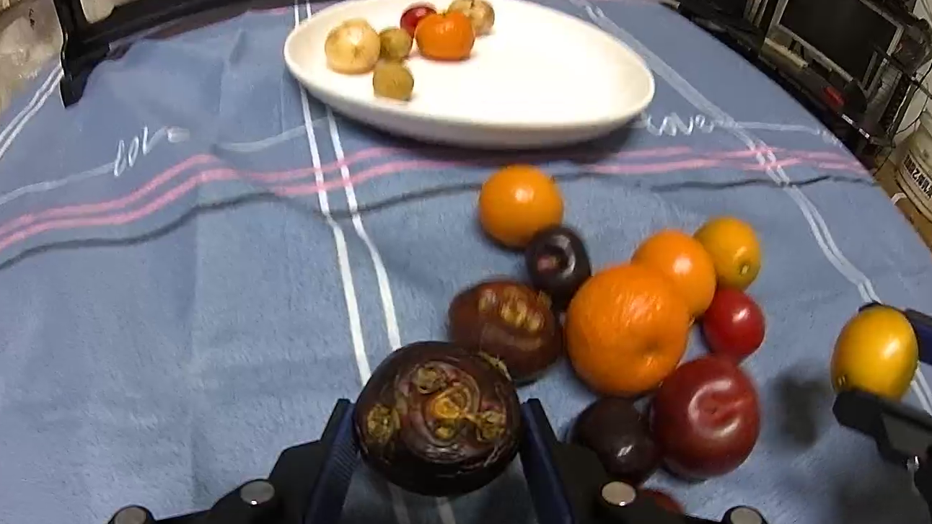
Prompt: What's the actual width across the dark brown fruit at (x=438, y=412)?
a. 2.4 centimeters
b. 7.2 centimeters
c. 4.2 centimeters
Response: c

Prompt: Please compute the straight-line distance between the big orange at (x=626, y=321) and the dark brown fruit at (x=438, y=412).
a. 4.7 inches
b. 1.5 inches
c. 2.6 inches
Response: c

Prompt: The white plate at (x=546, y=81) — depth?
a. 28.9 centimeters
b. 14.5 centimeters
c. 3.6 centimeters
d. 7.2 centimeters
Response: a

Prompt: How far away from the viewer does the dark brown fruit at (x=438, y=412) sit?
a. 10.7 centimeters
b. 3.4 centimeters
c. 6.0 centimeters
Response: a

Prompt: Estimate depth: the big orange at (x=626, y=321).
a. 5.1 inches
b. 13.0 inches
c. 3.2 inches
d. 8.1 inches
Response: a

